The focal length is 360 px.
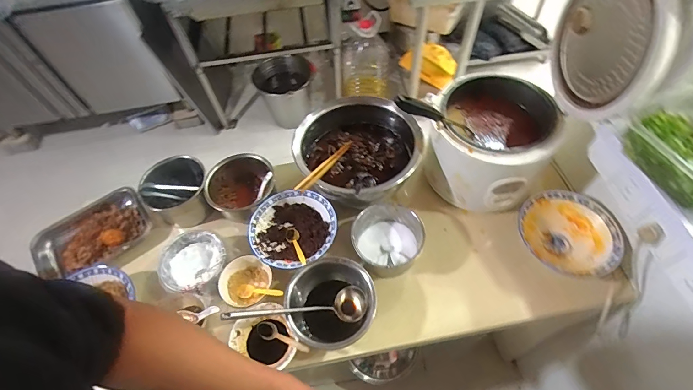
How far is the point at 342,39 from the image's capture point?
6.021 feet

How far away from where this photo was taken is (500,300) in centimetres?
74.2

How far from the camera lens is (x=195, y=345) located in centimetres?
38.7

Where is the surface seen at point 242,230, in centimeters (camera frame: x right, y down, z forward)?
(-24.9, 8.5, 85.7)

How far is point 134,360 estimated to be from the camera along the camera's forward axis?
0.38 m

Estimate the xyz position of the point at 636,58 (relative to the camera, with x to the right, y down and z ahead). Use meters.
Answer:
(0.464, -0.218, 0.572)

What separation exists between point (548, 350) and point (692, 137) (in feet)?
2.37

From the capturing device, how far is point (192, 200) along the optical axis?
81.8 centimetres

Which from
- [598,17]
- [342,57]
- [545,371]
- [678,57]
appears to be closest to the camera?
[678,57]

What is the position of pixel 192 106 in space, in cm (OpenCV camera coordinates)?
(-72.2, -41.7, 167.8)

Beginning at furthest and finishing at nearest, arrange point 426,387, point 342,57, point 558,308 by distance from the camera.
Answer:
1. point 342,57
2. point 426,387
3. point 558,308

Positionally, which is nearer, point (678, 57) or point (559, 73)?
point (678, 57)

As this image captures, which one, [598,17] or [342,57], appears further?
[342,57]

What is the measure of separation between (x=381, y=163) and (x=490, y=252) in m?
0.32

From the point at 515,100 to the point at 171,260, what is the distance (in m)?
0.84

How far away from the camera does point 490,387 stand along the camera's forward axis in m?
1.23

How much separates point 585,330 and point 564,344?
13.3 centimetres

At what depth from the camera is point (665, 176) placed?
21.16 inches

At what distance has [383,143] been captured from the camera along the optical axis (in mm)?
869

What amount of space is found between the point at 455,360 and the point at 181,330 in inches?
45.18

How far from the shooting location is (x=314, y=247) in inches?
29.90

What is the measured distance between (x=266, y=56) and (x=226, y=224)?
0.99 m

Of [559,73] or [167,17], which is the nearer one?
[559,73]
